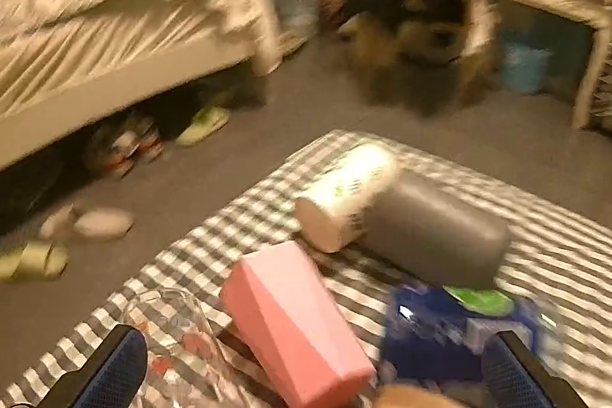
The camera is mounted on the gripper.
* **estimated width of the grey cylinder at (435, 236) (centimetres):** 6.7
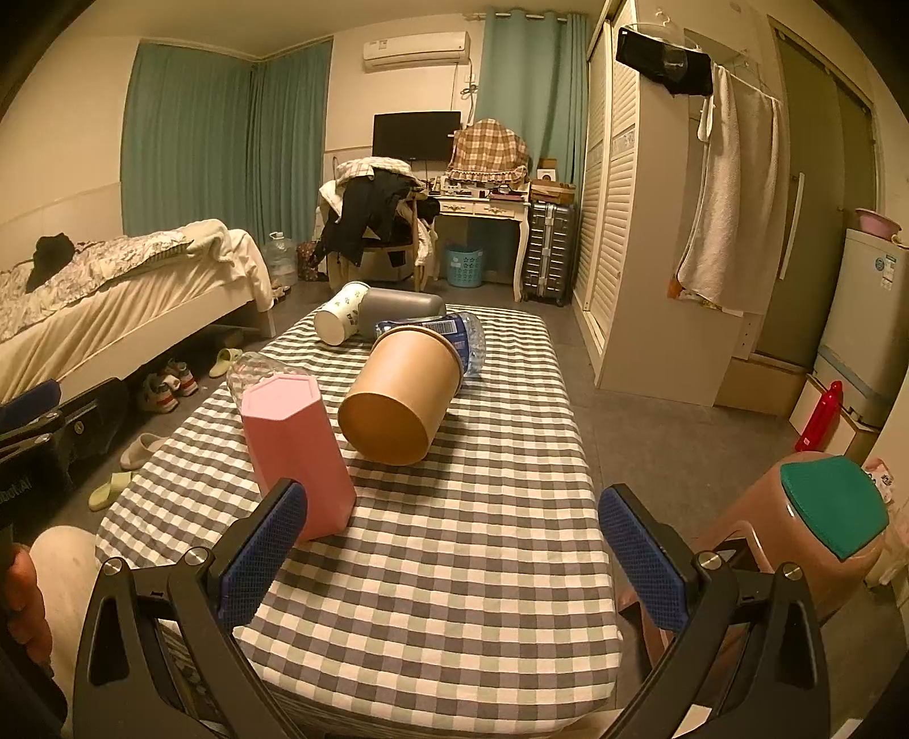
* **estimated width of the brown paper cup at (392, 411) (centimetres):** 6.9
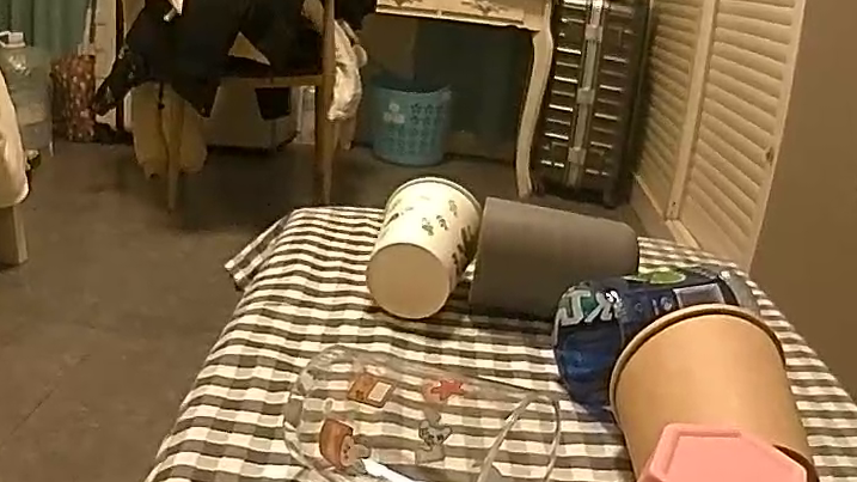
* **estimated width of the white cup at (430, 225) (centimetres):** 5.6
